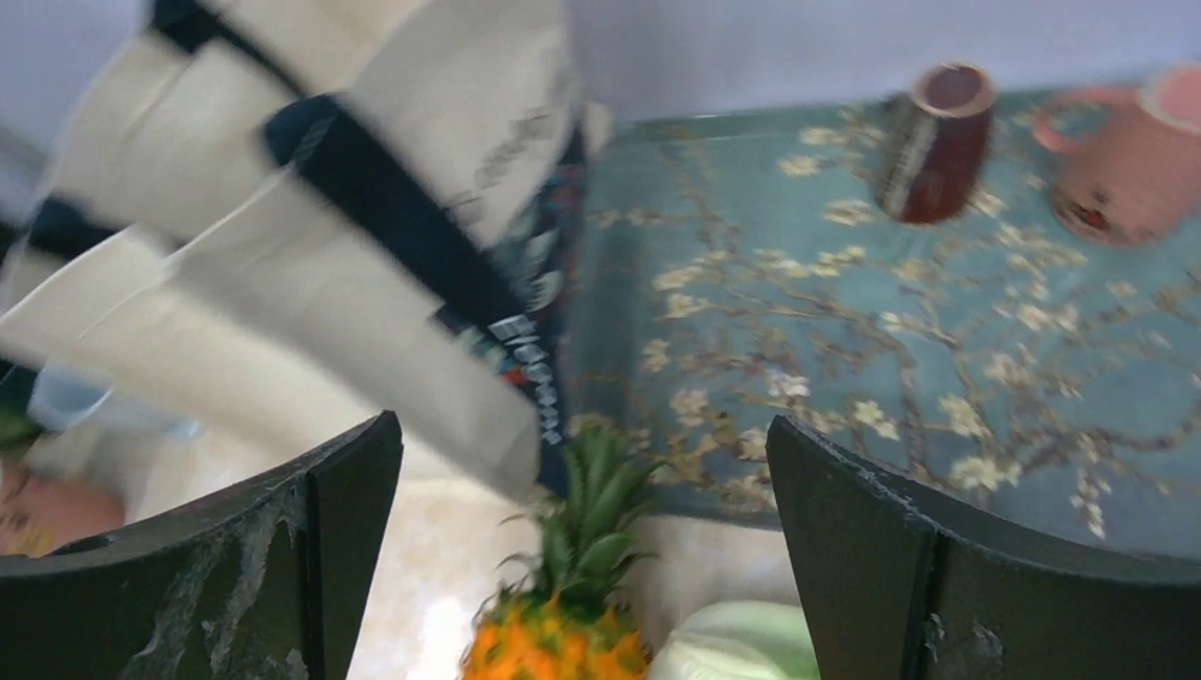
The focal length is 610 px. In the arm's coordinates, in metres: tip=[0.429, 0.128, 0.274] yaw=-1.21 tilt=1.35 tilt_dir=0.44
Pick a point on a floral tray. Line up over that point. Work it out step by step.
Floral tray: pixel (907, 342)
Spot straight below the gripper: (714, 561)
Offset right in the image ≈ 0.131 m
Offset up in the image ≈ 0.125 m
Image right, in the arm's axes = (cos(yaw), sin(yaw)) = (cos(-1.21), sin(-1.21)) = (0.353, -0.936)
Image up, in the arm's axes = (-sin(yaw), cos(yaw)) = (0.936, 0.353)
Move = offset right × image right + offset up × image up = 0.131 × (0.353, -0.936) + 0.125 × (0.936, 0.353) = (0.163, -0.078) m
Goal = tip + move = (0.429, 0.128) + (0.163, -0.078) = (0.592, 0.050) m
Length of the move = √(0.163² + (-0.078)²) = 0.181 m
Lined up to begin with (within 0.02 m)? 0.181 ≥ 0.02, so no
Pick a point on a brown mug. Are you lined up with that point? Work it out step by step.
Brown mug: pixel (935, 135)
Spot straight below the gripper: (714, 561)
Offset right in the image ≈ 0.155 m
Offset up in the image ≈ 0.218 m
Image right, in the arm's axes = (cos(yaw), sin(yaw)) = (cos(-1.21), sin(-1.21)) = (0.353, -0.936)
Image up, in the arm's axes = (-sin(yaw), cos(yaw)) = (0.936, 0.353)
Move = offset right × image right + offset up × image up = 0.155 × (0.353, -0.936) + 0.218 × (0.936, 0.353) = (0.259, -0.068) m
Goal = tip + move = (0.429, 0.128) + (0.259, -0.068) = (0.688, 0.060) m
Length of the move = √(0.259² + (-0.068)²) = 0.268 m
Lined up (within 0.02 m)? 0.268 ≥ 0.02, so no
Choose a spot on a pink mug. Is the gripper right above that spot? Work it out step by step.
Pink mug: pixel (1135, 149)
Spot straight below the gripper: (714, 561)
Offset right in the image ≈ 0.247 m
Offset up in the image ≈ 0.189 m
Image right, in the arm's axes = (cos(yaw), sin(yaw)) = (cos(-1.21), sin(-1.21)) = (0.353, -0.936)
Image up, in the arm's axes = (-sin(yaw), cos(yaw)) = (0.936, 0.353)
Move = offset right × image right + offset up × image up = 0.247 × (0.353, -0.936) + 0.189 × (0.936, 0.353) = (0.264, -0.164) m
Goal = tip + move = (0.429, 0.128) + (0.264, -0.164) = (0.693, -0.036) m
Length of the move = √(0.264² + (-0.164)²) = 0.311 m
Lined up (within 0.02 m)? 0.311 ≥ 0.02, so no
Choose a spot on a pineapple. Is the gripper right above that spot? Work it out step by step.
Pineapple: pixel (560, 624)
Spot straight below the gripper: (714, 561)
Offset right in the image ≈ -0.066 m
Offset up in the image ≈ -0.037 m
Image right, in the arm's axes = (cos(yaw), sin(yaw)) = (cos(-1.21), sin(-1.21)) = (0.353, -0.936)
Image up, in the arm's axes = (-sin(yaw), cos(yaw)) = (0.936, 0.353)
Move = offset right × image right + offset up × image up = -0.066 × (0.353, -0.936) + (-0.037) × (0.936, 0.353) = (-0.058, 0.049) m
Goal = tip + move = (0.429, 0.128) + (-0.058, 0.049) = (0.371, 0.177) m
Length of the move = √((-0.058)² + 0.049²) = 0.076 m
Lined up (within 0.02 m)? 0.076 ≥ 0.02, so no
